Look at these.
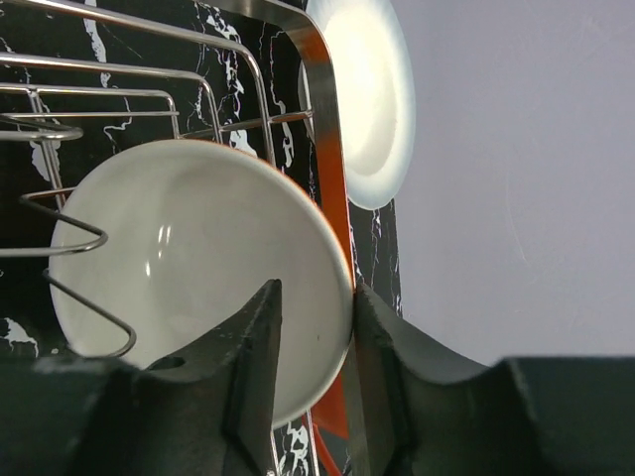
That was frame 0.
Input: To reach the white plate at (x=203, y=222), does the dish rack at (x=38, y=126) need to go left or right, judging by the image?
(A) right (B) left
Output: (A)
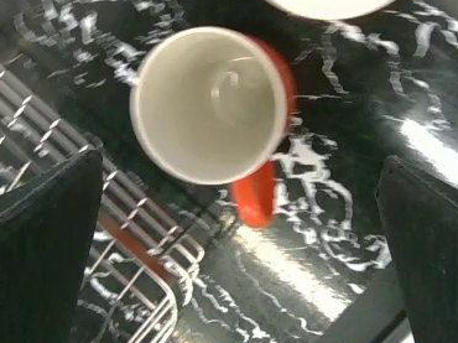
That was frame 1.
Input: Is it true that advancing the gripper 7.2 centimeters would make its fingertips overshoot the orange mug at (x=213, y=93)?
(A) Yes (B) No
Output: (B)
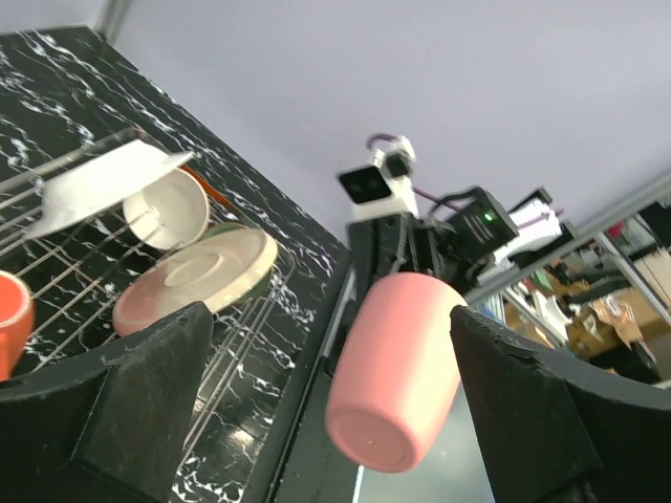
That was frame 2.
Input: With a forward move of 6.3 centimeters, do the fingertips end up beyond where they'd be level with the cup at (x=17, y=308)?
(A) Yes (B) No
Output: (B)
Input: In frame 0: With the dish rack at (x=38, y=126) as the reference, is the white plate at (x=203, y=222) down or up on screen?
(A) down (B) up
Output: (A)
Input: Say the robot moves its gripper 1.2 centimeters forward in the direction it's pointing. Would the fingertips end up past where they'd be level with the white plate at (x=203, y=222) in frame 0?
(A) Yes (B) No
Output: (B)
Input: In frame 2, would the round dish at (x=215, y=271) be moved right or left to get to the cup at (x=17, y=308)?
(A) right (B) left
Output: (B)
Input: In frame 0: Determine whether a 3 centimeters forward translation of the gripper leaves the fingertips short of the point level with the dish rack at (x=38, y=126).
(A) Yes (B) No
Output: (A)
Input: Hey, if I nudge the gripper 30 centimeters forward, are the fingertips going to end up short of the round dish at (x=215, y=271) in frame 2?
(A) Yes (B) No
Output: (B)
